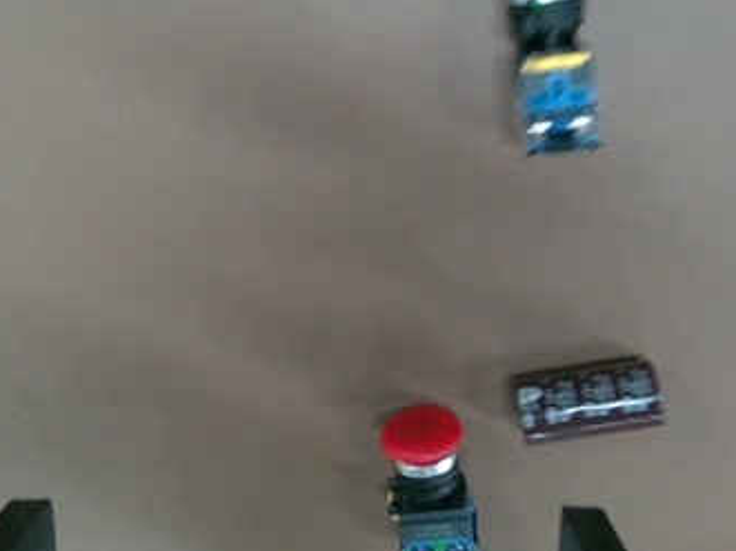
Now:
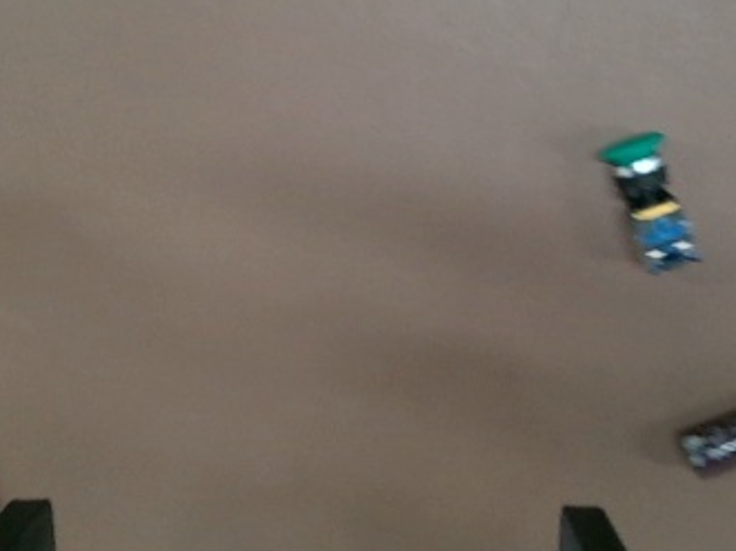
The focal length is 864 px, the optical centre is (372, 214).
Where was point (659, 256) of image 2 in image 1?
[544, 132]
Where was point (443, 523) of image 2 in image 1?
[179, 441]
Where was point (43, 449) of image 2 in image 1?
out of view
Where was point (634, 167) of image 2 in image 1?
out of view
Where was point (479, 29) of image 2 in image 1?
out of view
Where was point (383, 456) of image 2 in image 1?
[109, 340]
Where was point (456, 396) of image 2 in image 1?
[224, 277]
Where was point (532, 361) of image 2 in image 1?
[338, 248]
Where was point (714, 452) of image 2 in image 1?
[556, 414]
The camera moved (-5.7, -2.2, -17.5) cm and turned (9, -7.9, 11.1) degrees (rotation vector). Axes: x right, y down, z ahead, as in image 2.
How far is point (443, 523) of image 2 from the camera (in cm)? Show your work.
In image 1: (179, 441)
Lens distortion: small
Corrected for the turn = (179, 441) rotated by (-9, 7.9, -11.1) degrees = (355, 611)
Shift in x = 355 - 443 = -88 px
Pixels from centre = 355 - 372 = -17 px
Depth = (focal length * move right - pixels from centre * move ahead) / shift = (864 * (-5.7) - (-17) * (-17.5)) / (-88) = (-4924.8 - 297.5) / (-88) = -5222.3 / (-88) = 59.3 cm
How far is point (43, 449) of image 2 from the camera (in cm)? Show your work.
In image 1: out of view, so can't triangulate
Depth by eye ~ 62.5 cm
